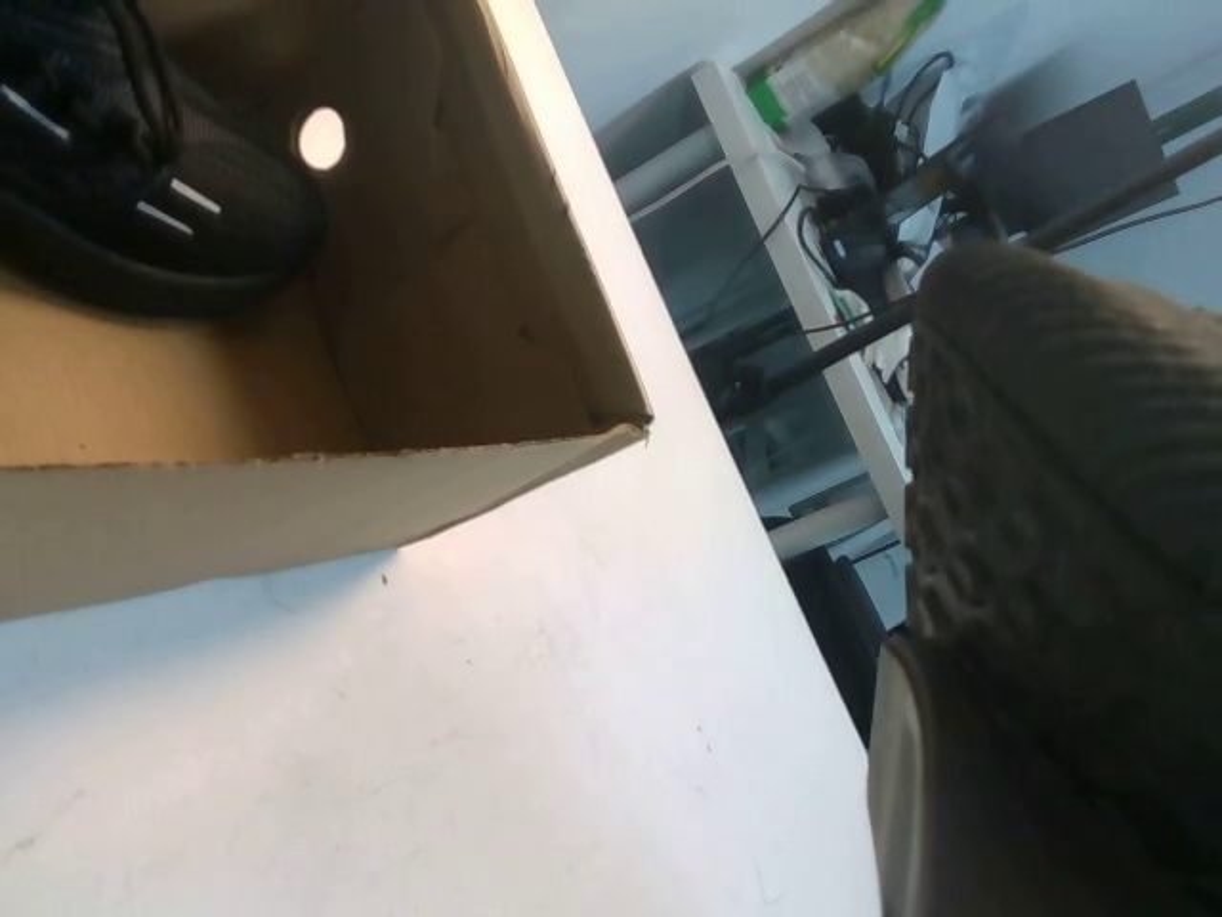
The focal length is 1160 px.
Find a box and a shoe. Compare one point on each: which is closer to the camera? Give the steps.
Box: at (443, 367), depth ≈ 44.9 cm
Shoe: at (146, 205), depth ≈ 33.5 cm
Compare the depths: 33.5 < 44.9
Answer: shoe
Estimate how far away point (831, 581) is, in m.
1.232
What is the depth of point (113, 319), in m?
0.382
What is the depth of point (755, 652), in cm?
69.9
